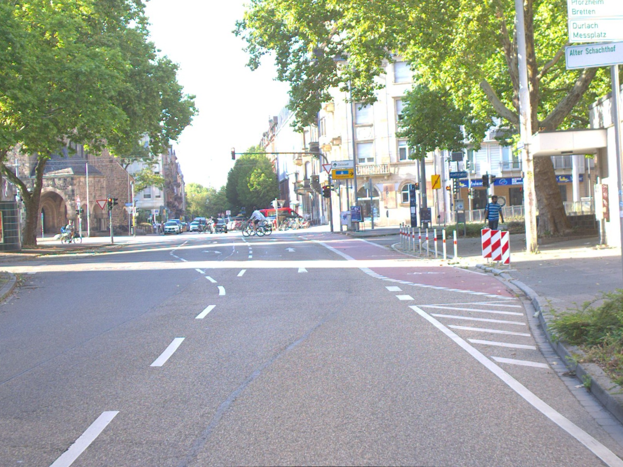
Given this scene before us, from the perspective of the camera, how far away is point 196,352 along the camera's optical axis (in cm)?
1494

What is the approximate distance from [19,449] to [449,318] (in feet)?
35.9

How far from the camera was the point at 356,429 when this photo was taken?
31.5 ft

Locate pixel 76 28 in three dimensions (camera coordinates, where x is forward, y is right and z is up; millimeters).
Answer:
(65428, -11530, 9983)

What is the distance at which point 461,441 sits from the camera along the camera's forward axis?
9.00m

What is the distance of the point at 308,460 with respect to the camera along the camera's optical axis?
8.33m

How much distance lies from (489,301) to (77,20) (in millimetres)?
46160

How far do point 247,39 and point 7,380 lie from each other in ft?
126

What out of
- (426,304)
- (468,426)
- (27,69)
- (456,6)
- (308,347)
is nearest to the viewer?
(468,426)

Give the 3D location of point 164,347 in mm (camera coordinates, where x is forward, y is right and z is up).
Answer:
(15591, -1721, -1321)

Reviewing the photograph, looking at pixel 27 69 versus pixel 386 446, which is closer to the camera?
pixel 386 446

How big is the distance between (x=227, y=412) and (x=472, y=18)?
27553 millimetres

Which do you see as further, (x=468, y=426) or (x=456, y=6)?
(x=456, y=6)

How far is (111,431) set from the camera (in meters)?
9.59

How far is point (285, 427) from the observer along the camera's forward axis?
965cm

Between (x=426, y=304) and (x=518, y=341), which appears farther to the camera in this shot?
(x=426, y=304)

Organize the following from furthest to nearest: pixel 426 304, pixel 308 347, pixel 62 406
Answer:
pixel 426 304
pixel 308 347
pixel 62 406

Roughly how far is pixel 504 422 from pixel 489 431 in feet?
1.66

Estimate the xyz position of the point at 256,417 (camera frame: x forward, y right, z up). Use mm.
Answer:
(10118, -416, -1384)

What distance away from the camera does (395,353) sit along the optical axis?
1456 centimetres

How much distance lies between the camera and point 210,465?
26.9 feet

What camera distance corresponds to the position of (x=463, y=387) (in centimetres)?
1172

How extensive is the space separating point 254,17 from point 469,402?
1511 inches
